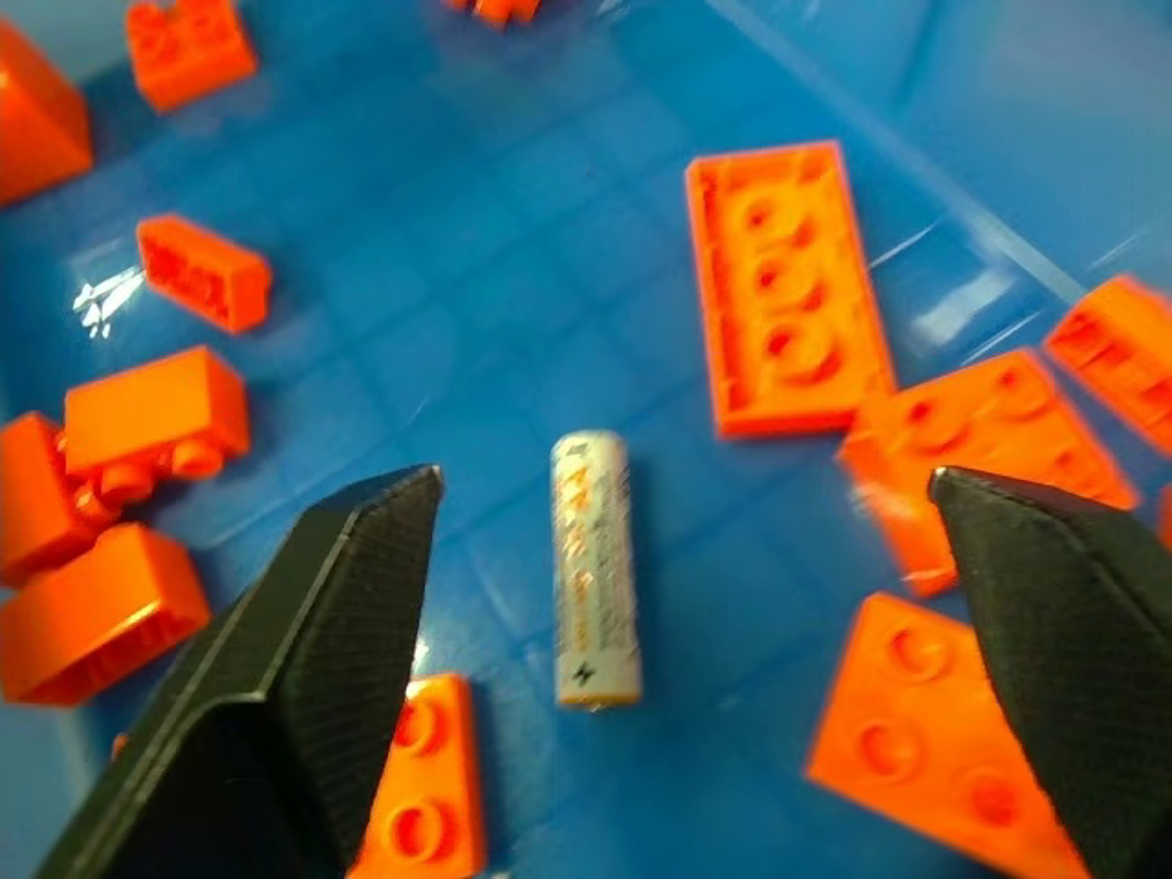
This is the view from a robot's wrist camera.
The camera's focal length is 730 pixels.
gripper opening for the battery: 14 mm
the battery len: 50 mm
the battery z-depth: 126 mm
